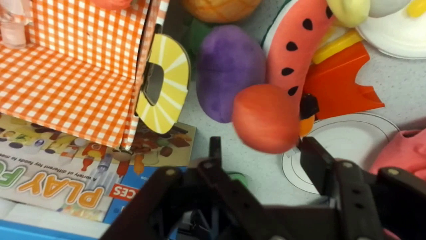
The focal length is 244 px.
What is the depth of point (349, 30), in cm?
24.6
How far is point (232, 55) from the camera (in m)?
0.19
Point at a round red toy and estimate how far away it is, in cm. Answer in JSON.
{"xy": [266, 118], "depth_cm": 15.1}
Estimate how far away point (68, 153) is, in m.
0.24
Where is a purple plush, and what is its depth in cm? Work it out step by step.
Position in the image: (230, 71)
Edges: (198, 101), (253, 38)
Size in pixels = sqrt((253 - 198)^2 + (101 - 38)^2) = 84 px
Real size: about 7.1 cm
Depth = focal length * real size / size in pixels = 244 * 7.1 / 84 = 20.6 cm
